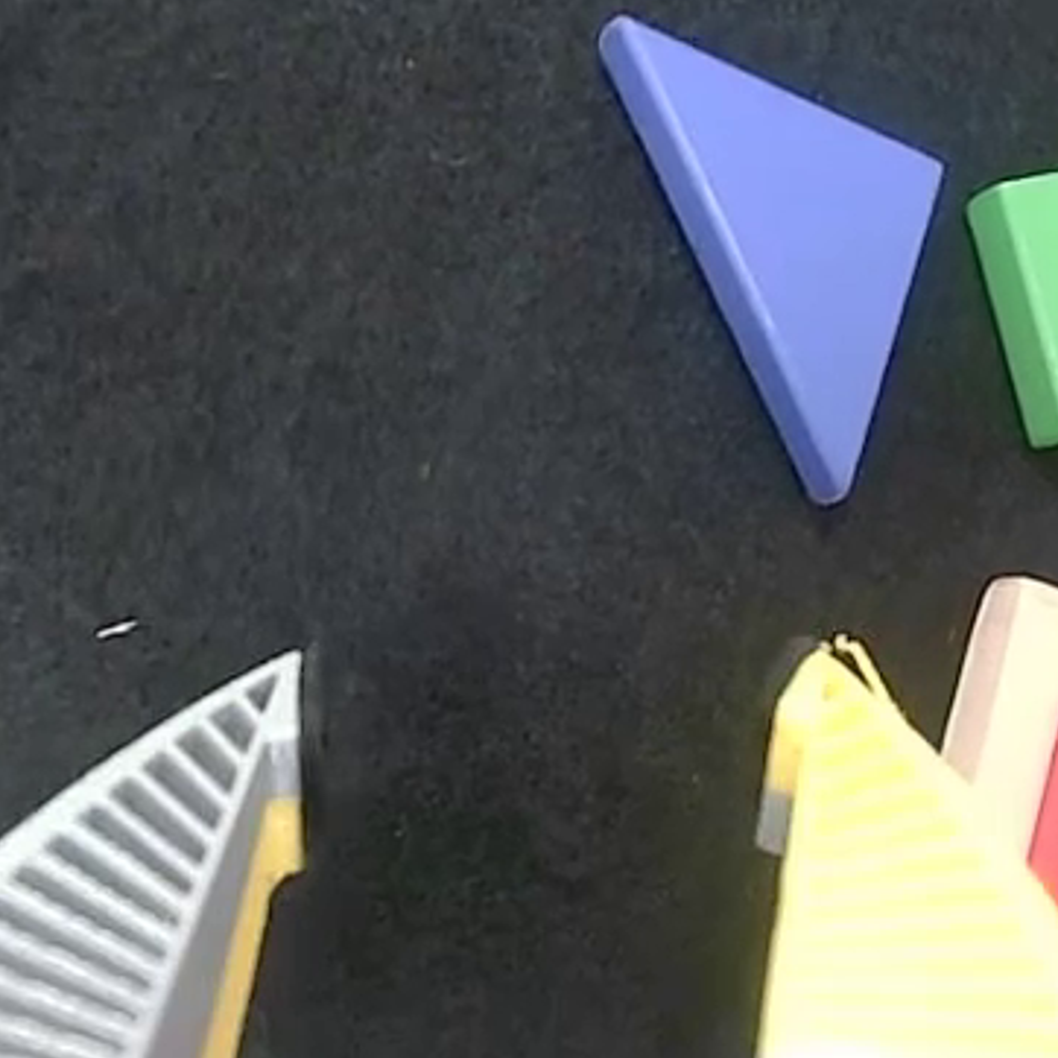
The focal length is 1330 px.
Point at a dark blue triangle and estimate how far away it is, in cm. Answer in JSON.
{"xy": [793, 246], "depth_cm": 16.8}
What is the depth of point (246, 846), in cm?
11.1
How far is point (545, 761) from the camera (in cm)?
15.8
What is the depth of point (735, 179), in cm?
16.8
